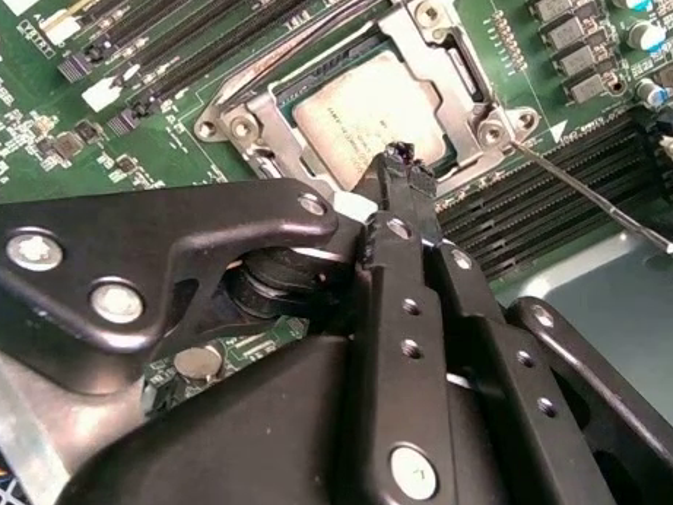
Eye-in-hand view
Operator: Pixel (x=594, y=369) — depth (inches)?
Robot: 4.2 in
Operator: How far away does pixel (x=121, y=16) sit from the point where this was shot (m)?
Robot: 0.171 m
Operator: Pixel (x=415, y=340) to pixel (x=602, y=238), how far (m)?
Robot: 0.165 m
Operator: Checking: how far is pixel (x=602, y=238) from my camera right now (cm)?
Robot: 22.4 cm
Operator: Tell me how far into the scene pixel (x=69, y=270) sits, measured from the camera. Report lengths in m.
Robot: 0.073 m
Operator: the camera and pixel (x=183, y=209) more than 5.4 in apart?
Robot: Nope
